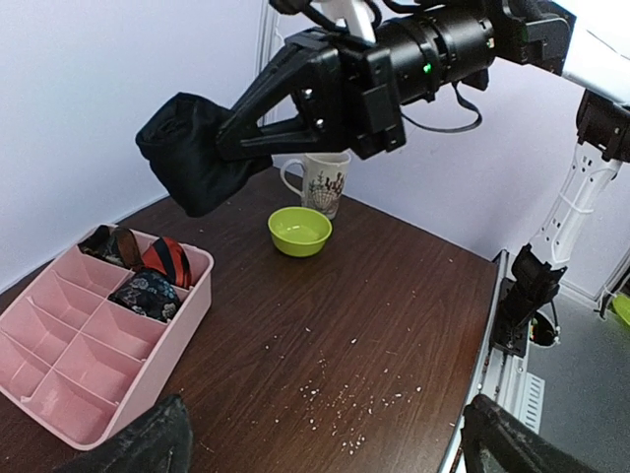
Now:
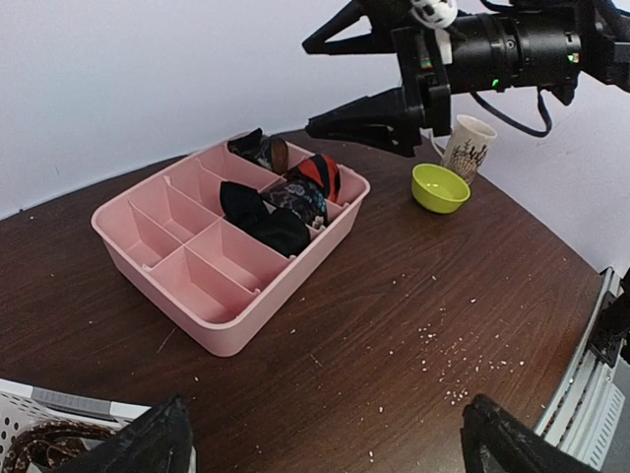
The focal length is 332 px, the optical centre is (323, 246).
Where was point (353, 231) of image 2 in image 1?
[216, 305]
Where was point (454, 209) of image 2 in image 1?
[319, 248]
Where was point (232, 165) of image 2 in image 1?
[86, 268]
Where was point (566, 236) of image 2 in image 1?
[450, 233]
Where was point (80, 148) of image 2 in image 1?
out of view
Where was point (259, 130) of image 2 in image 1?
[102, 226]
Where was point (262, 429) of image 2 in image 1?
out of view
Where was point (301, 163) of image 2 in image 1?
[146, 251]
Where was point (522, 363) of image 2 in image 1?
[419, 388]
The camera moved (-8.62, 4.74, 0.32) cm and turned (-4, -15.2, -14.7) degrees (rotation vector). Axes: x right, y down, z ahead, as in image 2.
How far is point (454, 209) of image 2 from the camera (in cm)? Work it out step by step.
Match in image 1: (319, 248)
Lens distortion: too large to triangulate
Depth by eye ≈ 56.0 cm
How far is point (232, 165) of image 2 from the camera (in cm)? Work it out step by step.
Match in image 1: (86, 268)
Lens distortion: too large to triangulate
Depth by eye ≈ 49.2 cm
